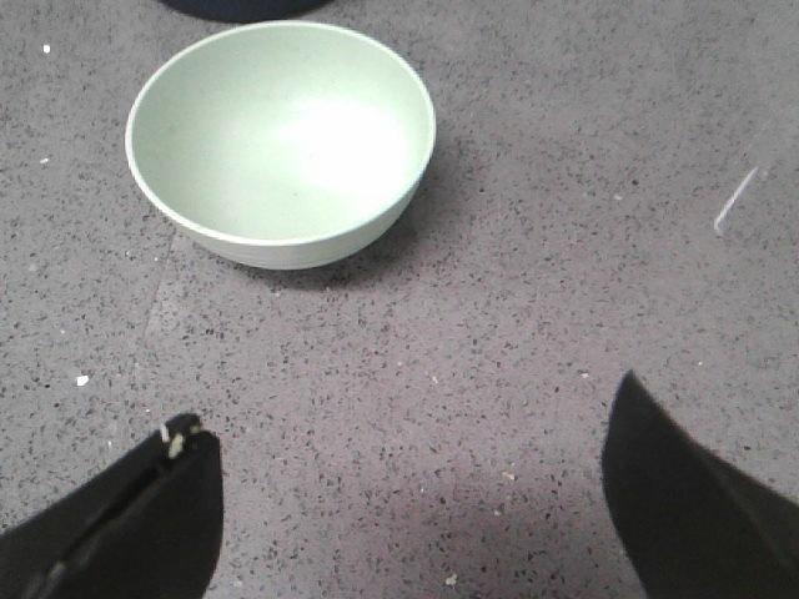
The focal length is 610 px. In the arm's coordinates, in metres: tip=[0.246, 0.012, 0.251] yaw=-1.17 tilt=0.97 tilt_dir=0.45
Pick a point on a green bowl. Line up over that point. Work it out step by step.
Green bowl: at (281, 137)
Where the gripper would land: (437, 575)
Gap right in the image ≈ -0.070 m
Gap up in the image ≈ 0.213 m
Image right, in the arm's axes = (cos(yaw), sin(yaw)) = (cos(-1.17), sin(-1.17)) = (0.390, -0.921)
Image up, in the arm's axes = (-sin(yaw), cos(yaw)) = (0.921, 0.390)
Move = gap right * image right + gap up * image up = -0.070 * (0.390, -0.921) + 0.213 * (0.921, 0.390) = (0.169, 0.148) m
Target = tip + move = (0.246, 0.012) + (0.169, 0.148) = (0.415, 0.160) m
Length of the move = sqrt(0.169^2 + 0.148^2) = 0.225 m
Lined up already (within 0.02 m)? 0.225 >= 0.02, so no
